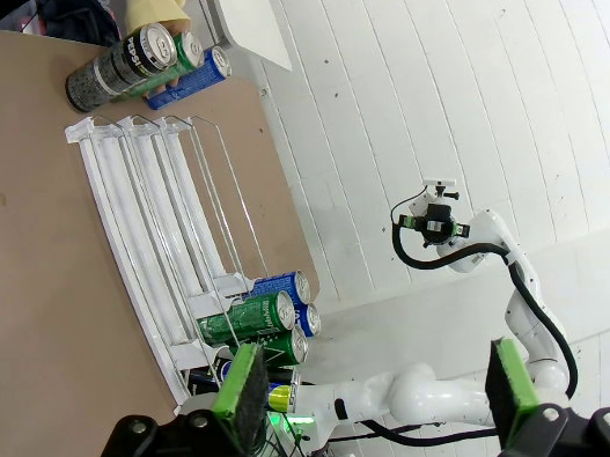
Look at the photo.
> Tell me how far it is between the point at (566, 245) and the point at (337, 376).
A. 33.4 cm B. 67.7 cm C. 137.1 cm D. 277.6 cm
C.
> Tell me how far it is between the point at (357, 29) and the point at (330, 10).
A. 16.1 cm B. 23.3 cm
A.
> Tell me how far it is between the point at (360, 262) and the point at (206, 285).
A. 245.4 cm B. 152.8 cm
B.
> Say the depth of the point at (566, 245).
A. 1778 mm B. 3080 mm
A.
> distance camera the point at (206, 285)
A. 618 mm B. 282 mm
A.
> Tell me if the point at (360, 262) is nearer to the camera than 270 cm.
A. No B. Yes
B.
